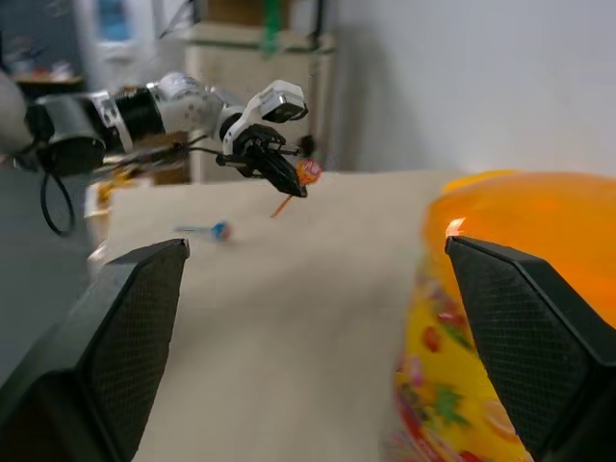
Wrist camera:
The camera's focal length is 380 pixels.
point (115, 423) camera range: 6 centimetres
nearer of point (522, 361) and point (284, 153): point (522, 361)
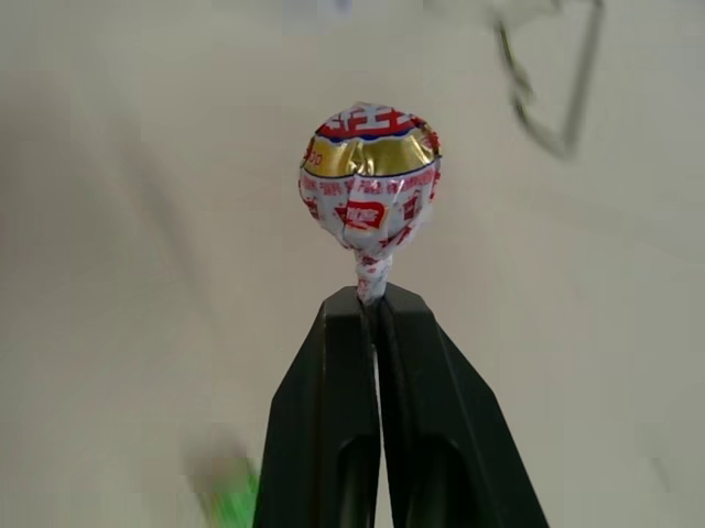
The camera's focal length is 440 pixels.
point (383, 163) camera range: 8 centimetres
